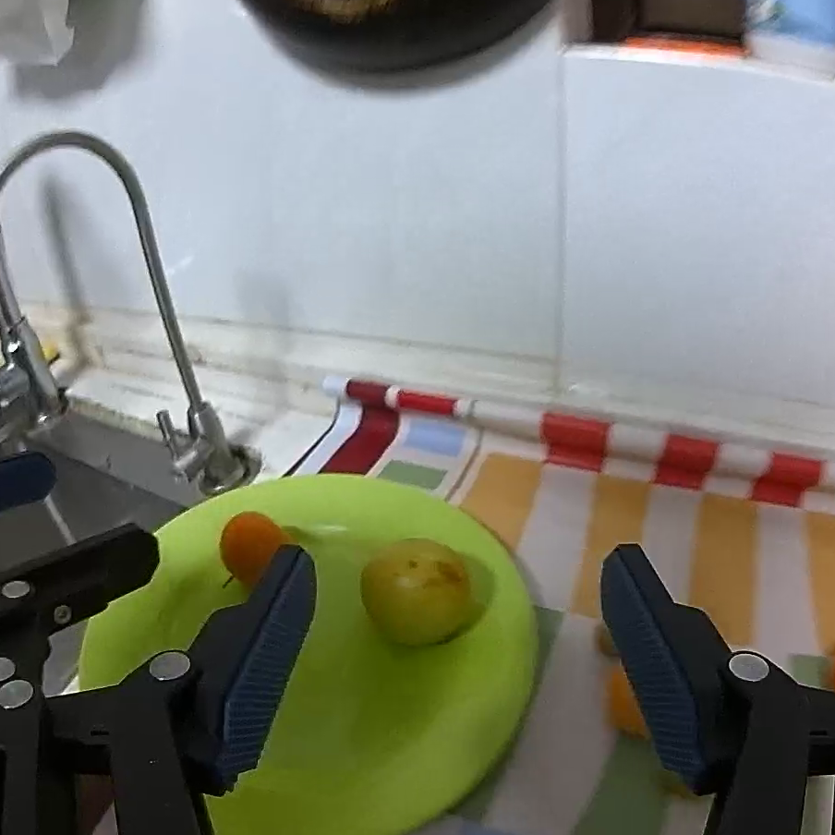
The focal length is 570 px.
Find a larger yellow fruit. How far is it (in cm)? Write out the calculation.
Pixel: (416, 583)
Edge pixels: (362, 600), (470, 584)
Apparent size = √((470 − 362)² + (600 − 584)²) = 109 px
Physical size ≈ 4.7 cm
Distance from the camera = focal length × physical size / apparent size = 570 × 4.7 / 109 = 24.6 cm
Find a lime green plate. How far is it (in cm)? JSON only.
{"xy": [385, 733], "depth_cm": 20.6}
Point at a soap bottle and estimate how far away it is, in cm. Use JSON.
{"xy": [785, 8], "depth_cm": 19.7}
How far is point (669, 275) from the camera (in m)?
0.292
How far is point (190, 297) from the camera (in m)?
0.439
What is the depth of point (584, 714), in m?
0.215
